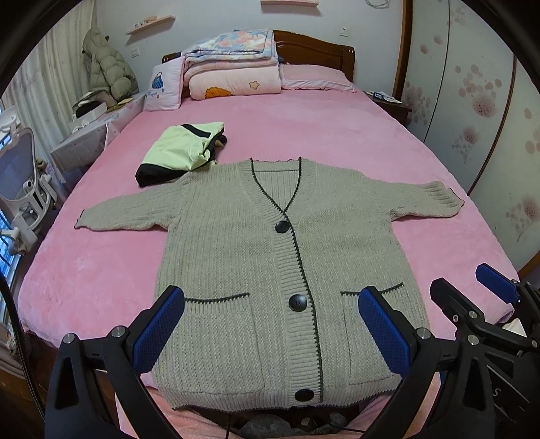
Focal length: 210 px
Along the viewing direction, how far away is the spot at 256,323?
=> The estimated depth of the spot at 256,323 from the camera is 29.8 cm.
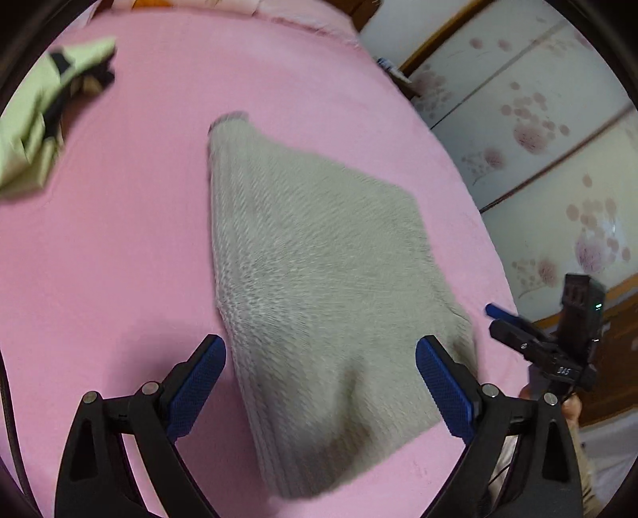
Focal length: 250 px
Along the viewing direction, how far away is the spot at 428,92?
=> The estimated depth of the spot at 428,92 from the camera is 133.0 cm.
